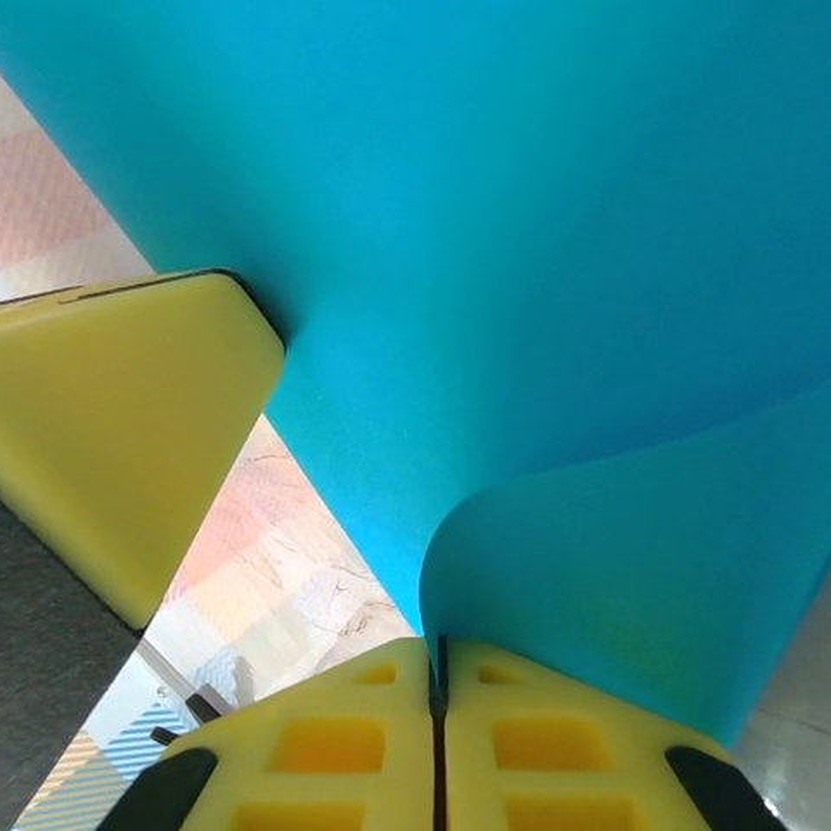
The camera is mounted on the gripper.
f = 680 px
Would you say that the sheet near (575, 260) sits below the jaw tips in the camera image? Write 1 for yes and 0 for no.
0
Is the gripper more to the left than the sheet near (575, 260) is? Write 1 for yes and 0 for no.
1
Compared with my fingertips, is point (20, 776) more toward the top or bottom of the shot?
bottom
